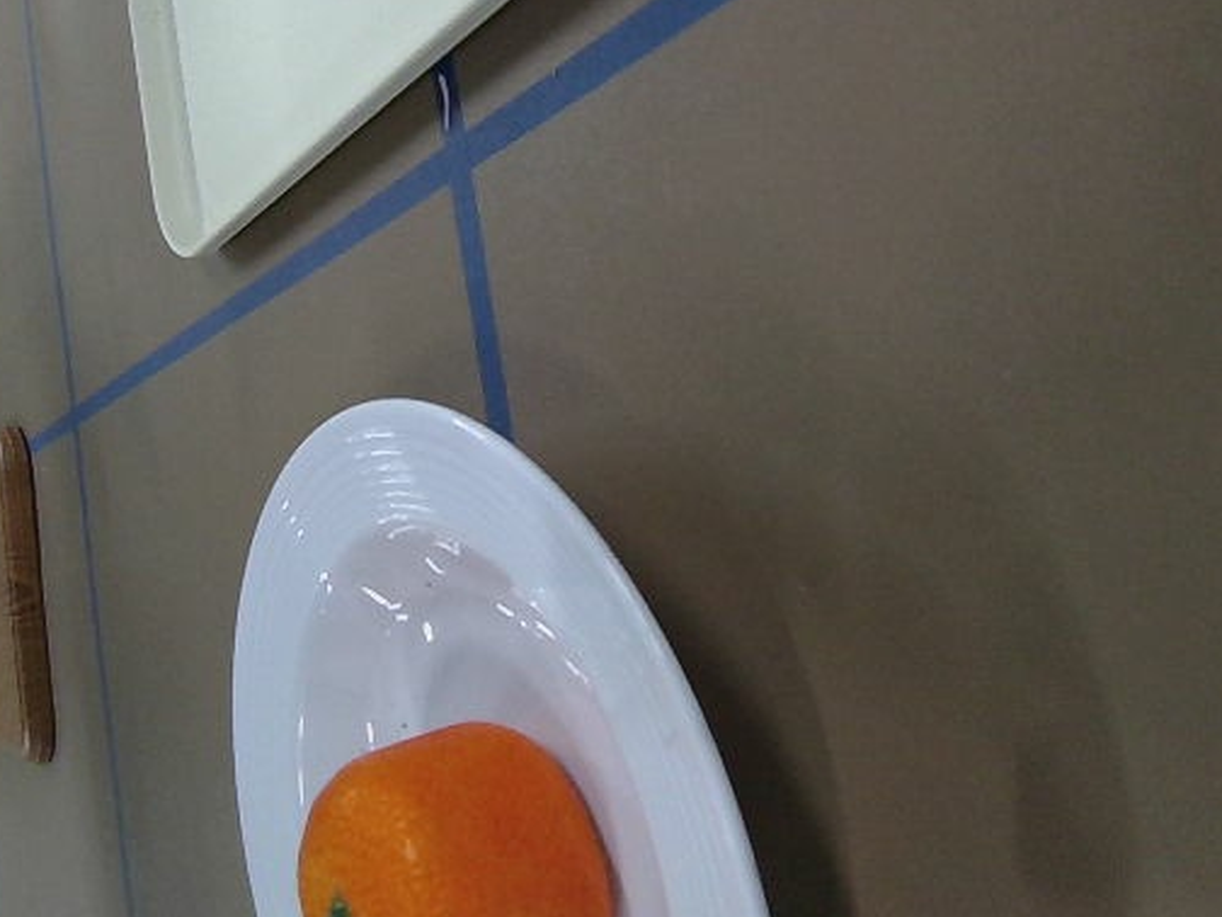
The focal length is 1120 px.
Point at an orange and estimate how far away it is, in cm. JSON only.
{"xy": [454, 862], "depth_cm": 22.5}
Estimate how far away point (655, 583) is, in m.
0.241
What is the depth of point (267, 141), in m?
0.377
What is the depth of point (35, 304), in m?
0.666
